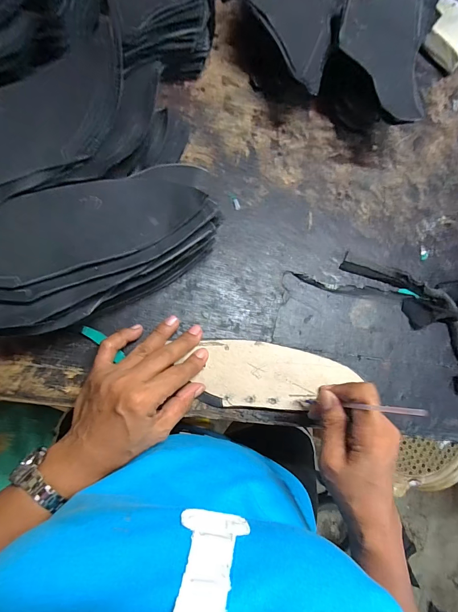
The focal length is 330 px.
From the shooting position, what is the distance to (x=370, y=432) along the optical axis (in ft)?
0.783

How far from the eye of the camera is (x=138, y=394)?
24.8 cm

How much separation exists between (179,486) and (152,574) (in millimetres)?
103

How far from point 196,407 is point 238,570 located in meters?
0.164

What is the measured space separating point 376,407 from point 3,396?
31.9cm

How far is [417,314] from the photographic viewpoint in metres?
0.366

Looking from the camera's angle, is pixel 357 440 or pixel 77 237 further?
pixel 77 237

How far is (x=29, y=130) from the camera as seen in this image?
0.280 m

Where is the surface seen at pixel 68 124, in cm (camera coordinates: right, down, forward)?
(-12.3, -13.1, 28.3)

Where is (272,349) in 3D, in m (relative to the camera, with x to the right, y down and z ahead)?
(0.043, 0.048, 0.328)

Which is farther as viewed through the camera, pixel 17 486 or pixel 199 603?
pixel 17 486

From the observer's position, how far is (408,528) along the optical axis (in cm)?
105.3

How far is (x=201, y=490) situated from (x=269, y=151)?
0.345m

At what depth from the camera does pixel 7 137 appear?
0.277 meters

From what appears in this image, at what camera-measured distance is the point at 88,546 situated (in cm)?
14.8

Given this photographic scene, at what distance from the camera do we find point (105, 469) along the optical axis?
24.9 centimetres

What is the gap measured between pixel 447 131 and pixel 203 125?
0.281m

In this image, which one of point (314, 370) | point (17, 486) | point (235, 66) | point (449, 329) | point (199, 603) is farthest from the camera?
point (235, 66)

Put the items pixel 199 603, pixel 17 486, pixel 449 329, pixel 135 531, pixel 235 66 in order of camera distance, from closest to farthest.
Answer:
pixel 199 603
pixel 135 531
pixel 17 486
pixel 449 329
pixel 235 66

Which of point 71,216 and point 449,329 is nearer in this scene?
point 71,216

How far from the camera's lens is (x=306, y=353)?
33.4cm

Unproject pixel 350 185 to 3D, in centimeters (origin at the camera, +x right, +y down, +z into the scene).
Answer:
(13.2, -12.2, 39.7)

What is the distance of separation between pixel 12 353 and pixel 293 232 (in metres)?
0.301
